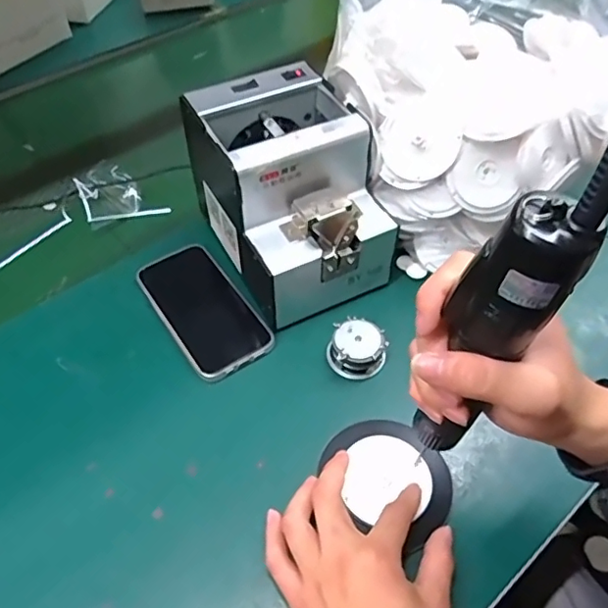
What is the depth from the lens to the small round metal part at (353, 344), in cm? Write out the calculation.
Edge pixels: (327, 346), (388, 346)
Real size parallel to the image plane ~ 5.3 cm
Size in pixels = 388 - 327 = 61 px
Focal length ~ 560 px
Depth = focal length * real size / size in pixels = 560 * 5.3 / 61 = 48.7 cm
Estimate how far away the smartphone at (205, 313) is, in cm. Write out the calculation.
Edge pixels: (167, 255), (242, 367)
Real size parallel to the image plane ~ 12.6 cm
Size in pixels = sqrt((242 - 167)**2 + (367 - 255)**2) = 135 px
Depth = focal length * real size / size in pixels = 560 * 12.6 / 135 = 52.3 cm
